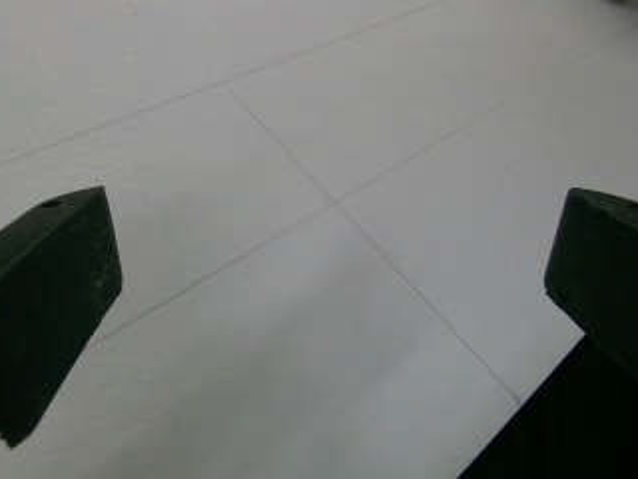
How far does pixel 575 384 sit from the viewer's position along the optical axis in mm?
172

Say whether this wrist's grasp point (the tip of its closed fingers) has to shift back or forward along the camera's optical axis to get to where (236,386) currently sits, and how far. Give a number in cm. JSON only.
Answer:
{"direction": "forward", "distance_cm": 4.1}

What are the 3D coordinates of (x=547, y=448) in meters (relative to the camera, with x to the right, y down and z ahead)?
(0.082, 0.075, 0.157)

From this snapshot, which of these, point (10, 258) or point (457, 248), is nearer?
point (10, 258)

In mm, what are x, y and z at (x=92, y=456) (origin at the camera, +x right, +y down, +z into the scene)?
(-70, 67, 131)

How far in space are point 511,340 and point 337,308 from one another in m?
0.07

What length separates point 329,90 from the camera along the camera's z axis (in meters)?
0.24

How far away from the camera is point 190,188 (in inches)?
7.38

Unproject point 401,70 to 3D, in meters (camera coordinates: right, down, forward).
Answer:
(0.048, -0.099, 0.255)

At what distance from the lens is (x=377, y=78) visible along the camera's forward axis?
0.812 feet

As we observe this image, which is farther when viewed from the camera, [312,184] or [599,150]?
[599,150]

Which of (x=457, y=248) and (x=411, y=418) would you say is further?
(x=457, y=248)

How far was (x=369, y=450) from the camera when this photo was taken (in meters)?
0.15

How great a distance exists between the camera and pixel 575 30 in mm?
311

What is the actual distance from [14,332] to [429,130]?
213mm

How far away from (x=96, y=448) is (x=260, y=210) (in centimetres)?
10.5

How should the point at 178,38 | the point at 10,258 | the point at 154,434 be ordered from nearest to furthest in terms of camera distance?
the point at 10,258
the point at 154,434
the point at 178,38

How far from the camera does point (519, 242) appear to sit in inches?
8.01

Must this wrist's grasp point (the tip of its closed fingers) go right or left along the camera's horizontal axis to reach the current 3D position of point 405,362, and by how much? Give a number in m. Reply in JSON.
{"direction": "right", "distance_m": 0.031}

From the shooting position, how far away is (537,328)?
182mm

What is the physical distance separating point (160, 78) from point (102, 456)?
0.572 ft

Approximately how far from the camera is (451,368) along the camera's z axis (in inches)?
6.56

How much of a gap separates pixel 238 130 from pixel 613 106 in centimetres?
23.1

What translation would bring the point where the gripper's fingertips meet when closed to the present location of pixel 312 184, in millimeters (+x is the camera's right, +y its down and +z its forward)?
(-5, -21, 92)

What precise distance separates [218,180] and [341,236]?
6.0 centimetres

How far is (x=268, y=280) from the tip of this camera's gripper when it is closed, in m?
0.07

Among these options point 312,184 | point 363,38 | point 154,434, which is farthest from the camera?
point 363,38
